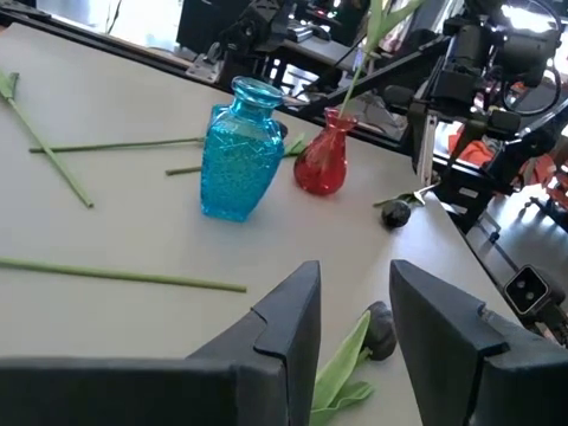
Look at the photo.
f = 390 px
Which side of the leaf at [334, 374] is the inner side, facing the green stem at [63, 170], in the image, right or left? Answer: left
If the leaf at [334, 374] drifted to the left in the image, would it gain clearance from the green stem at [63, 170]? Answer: no
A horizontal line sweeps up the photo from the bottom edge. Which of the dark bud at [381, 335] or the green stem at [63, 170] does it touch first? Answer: the dark bud
